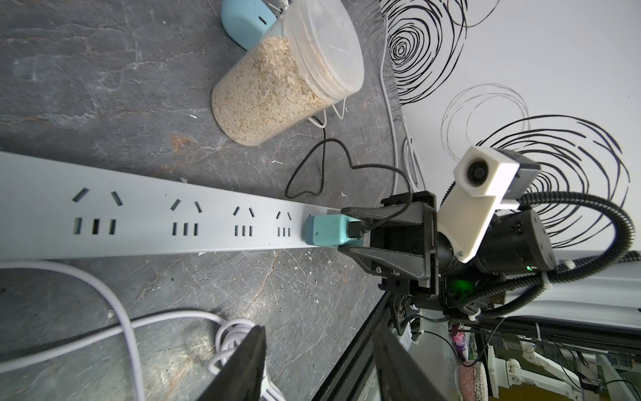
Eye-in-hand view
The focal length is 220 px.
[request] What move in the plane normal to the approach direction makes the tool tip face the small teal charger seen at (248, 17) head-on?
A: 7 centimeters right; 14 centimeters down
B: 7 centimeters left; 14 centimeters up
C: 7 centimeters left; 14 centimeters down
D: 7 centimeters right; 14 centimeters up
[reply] B
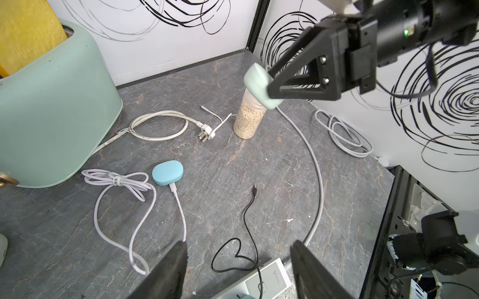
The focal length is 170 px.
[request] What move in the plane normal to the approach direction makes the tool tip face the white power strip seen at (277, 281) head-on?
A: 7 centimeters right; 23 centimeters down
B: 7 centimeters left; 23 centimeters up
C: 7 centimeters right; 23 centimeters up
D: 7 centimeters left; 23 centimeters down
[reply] A
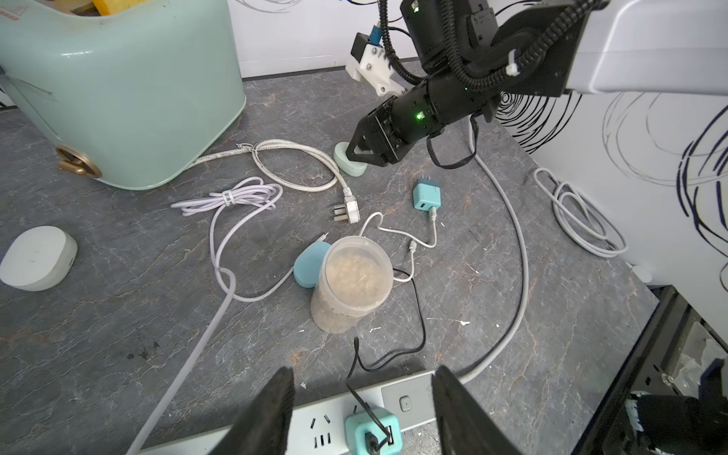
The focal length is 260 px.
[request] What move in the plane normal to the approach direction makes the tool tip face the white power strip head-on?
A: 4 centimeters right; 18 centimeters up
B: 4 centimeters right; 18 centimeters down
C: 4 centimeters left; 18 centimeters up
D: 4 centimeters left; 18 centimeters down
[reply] B
